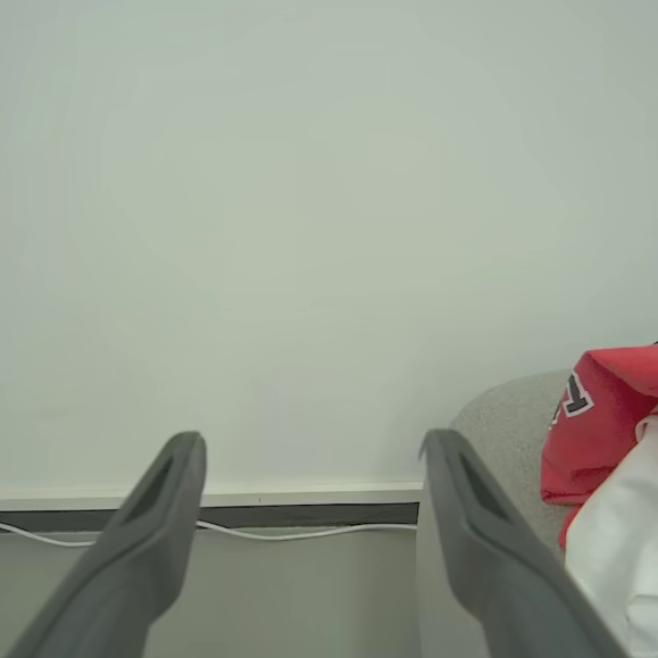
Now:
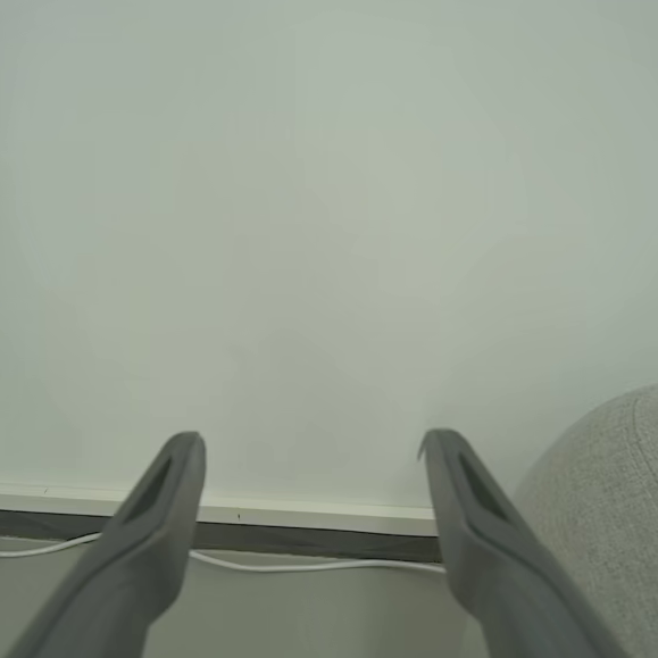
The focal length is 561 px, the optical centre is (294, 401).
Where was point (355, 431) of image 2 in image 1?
[339, 428]
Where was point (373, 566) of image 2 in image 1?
[363, 530]
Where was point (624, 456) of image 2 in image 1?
[477, 422]
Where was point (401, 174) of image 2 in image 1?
[351, 255]
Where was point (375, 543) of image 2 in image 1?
[363, 512]
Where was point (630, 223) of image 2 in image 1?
[506, 273]
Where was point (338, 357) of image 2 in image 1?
[322, 376]
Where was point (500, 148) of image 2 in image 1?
[413, 234]
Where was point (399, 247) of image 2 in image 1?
[355, 300]
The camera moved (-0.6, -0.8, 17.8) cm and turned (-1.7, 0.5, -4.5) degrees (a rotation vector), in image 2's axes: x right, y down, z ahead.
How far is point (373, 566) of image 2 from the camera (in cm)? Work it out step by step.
Match in image 1: (363, 530)
Lens distortion: small
With the camera's turn undone = (363, 530) rotated by (1.7, -0.5, 4.5) degrees = (348, 517)
Shift in y = 517 - 566 = -49 px
Pixels from centre = 517 - 401 = 116 px
Depth = (focal length * move down - pixels from centre * move ahead) / shift = (561 * (-0.8) - 116 * 17.8) / (-49) = (-448.8 - 2064.8) / (-49) = -2513.6 / (-49) = 51.3 cm
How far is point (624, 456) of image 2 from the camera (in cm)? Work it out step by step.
Match in image 1: (477, 422)
Lens distortion: small
With the camera's turn undone = (477, 422) rotated by (1.7, -0.5, 4.5) degrees = (470, 419)
Shift in x = 470 - 624 = -154 px
Pixels from centre = 470 - 294 = 176 px
Depth = (focal length * move right - pixels from centre * move ahead) / shift = (561 * (-0.6) - 176 * 17.8) / (-154) = (-336.6 - 3132.8) / (-154) = -3469.4 / (-154) = 22.5 cm
